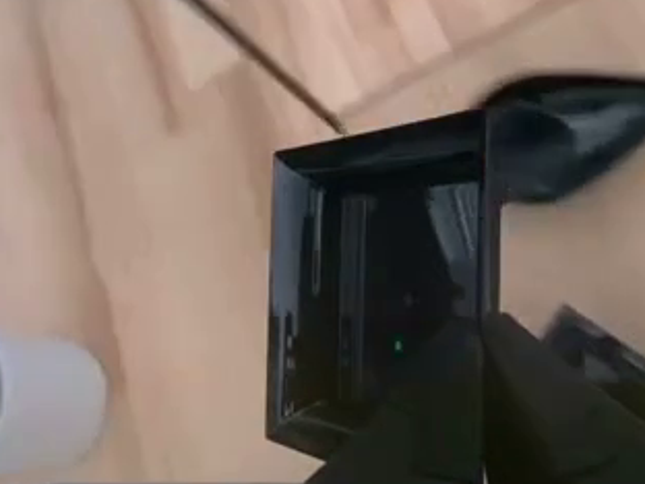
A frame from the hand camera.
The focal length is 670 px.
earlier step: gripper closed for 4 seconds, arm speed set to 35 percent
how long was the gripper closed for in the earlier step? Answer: it was closed for 4 seconds.
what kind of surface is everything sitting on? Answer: it's a light wood-look surface with a visible grain.
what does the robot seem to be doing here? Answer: picking up or placing a dark square dish
Checking: how far is the spot at pixel column 631, row 267 from my camera right now (millimeters)? Answer: 265 millimeters
Answer this for the image: the spot at pixel column 185, row 191 closer to the camera than the single glossy square plate at column 377, row 300? Answer: no
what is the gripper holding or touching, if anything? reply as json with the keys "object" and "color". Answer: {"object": "glossy square dish", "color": "black"}
